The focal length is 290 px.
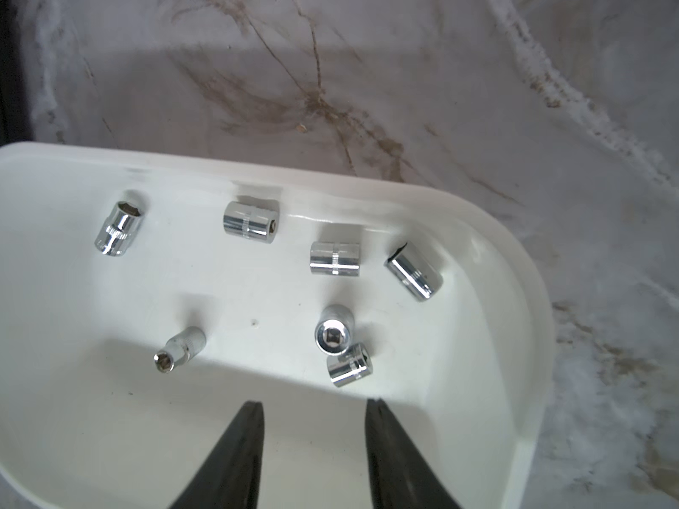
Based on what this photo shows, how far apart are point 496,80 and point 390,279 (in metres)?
0.10

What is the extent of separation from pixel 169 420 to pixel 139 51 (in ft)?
0.71

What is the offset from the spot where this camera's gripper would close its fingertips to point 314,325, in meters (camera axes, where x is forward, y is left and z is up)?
(0.073, 0.008, 0.011)

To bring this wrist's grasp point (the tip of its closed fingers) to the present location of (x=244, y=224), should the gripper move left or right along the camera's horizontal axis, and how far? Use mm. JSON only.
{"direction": "left", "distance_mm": 43}

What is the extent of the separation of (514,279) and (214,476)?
9.5 centimetres

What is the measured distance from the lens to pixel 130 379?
18.7 cm

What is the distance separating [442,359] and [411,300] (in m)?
0.03

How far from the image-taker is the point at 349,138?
6.05 inches

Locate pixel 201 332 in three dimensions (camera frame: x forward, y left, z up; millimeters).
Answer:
(176, 89, -47)

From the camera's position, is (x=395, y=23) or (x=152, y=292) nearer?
(x=395, y=23)

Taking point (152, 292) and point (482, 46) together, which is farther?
point (152, 292)

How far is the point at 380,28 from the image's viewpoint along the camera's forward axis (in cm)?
14.5

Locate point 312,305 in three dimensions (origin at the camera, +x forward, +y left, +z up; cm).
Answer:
(16.6, 1.6, -2.8)

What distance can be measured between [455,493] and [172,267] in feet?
0.61

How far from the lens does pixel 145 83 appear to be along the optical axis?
16.1 cm

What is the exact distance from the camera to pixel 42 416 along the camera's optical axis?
0.15 metres

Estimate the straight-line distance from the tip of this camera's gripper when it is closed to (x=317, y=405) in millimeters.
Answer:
87

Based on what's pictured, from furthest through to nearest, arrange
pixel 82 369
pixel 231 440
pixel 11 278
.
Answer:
pixel 82 369
pixel 11 278
pixel 231 440

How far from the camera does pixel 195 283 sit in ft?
0.57

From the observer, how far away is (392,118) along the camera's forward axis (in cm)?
15.0

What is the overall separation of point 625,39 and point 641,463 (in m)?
0.19

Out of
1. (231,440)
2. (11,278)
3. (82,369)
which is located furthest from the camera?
(82,369)

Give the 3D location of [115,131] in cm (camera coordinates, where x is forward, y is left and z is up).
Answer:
(16.8, 14.2, 7.2)

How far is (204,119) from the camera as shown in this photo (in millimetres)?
161

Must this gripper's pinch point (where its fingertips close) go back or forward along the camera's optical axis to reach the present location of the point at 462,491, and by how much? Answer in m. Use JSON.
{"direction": "forward", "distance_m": 0.031}

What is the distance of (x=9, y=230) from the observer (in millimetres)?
127
